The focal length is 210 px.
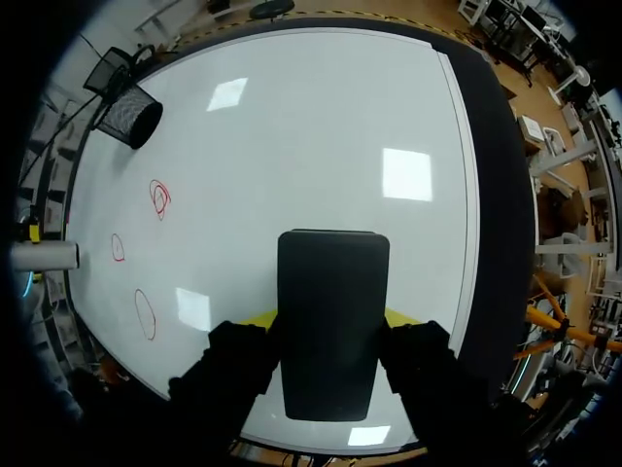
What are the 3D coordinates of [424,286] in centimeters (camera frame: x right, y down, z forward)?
(8.7, 4.6, 16.1)

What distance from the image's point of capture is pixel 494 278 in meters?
0.157

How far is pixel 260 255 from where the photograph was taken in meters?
0.170

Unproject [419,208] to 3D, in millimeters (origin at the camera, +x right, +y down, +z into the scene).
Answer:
(82, -22, 165)

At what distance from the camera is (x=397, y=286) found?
0.162m

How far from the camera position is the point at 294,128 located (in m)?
0.174

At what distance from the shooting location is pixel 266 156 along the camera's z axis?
17.4cm

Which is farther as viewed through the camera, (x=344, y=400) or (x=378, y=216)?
(x=378, y=216)

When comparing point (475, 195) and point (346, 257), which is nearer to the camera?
point (346, 257)

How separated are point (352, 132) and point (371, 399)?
26.6 centimetres

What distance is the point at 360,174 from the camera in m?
0.169

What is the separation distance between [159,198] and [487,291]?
1.236 feet

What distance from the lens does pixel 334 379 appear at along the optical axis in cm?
8.5

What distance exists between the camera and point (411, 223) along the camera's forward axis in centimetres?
16.5

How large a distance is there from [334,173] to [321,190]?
0.061 feet

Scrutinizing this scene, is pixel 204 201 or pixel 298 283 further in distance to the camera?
pixel 204 201

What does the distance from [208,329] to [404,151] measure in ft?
0.853

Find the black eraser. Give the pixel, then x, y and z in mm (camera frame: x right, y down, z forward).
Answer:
(332, 311), at (3, 34, 86)
